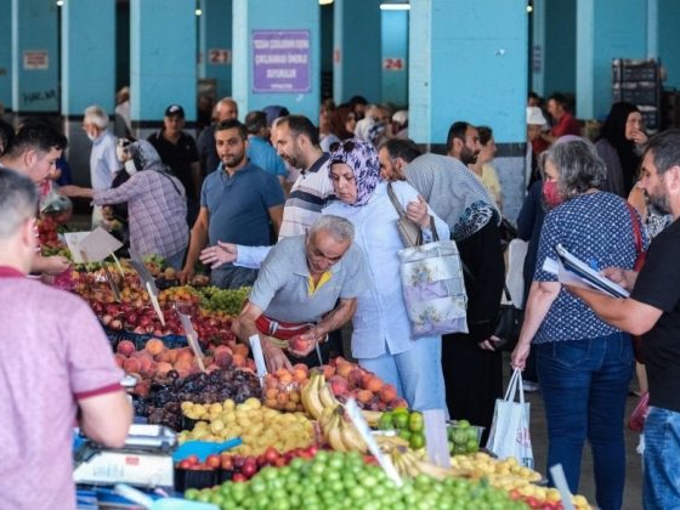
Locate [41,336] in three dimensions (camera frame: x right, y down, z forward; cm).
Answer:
(-72, 20, 375)

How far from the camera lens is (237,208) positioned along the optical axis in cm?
975

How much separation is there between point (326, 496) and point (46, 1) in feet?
80.3

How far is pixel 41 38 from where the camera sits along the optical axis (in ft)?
92.1

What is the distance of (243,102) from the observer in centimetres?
1435

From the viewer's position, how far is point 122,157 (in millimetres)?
12111

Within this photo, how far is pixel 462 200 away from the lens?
27.7 feet

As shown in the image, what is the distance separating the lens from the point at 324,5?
4081 cm

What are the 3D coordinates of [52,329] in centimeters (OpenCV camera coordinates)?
(-70, 18, 376)

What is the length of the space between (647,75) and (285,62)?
18.2 feet

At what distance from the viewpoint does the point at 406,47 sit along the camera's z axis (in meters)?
41.2

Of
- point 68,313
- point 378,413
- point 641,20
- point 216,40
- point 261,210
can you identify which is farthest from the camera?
point 216,40

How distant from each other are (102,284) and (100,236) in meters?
1.59

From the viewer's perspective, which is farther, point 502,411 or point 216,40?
point 216,40

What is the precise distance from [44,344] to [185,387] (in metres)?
3.19

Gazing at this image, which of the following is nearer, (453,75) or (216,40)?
(453,75)

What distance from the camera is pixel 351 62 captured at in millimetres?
28562

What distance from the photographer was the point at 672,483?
574cm

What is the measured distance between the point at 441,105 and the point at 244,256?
137 inches

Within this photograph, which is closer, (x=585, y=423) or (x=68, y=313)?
(x=68, y=313)

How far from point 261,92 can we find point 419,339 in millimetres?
6958

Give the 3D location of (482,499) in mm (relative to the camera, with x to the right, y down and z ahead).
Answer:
(452, 775, 4890)

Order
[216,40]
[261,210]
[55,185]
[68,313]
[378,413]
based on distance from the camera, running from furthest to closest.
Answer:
[216,40] → [55,185] → [261,210] → [378,413] → [68,313]
